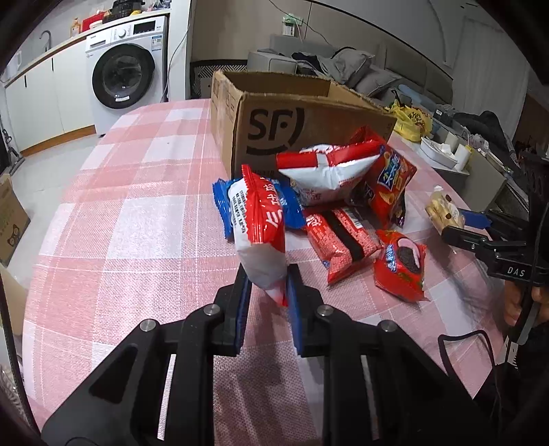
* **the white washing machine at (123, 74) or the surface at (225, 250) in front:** surface at (225, 250)
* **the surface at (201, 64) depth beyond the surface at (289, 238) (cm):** 160.7
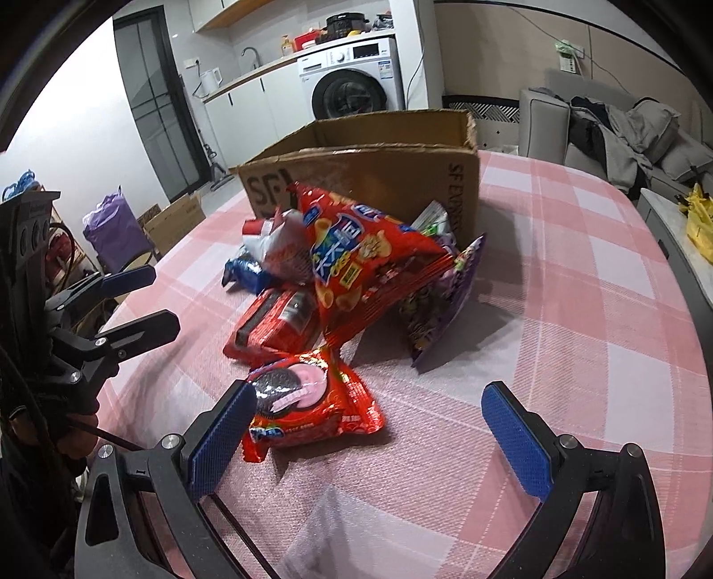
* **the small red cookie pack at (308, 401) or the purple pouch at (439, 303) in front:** small red cookie pack
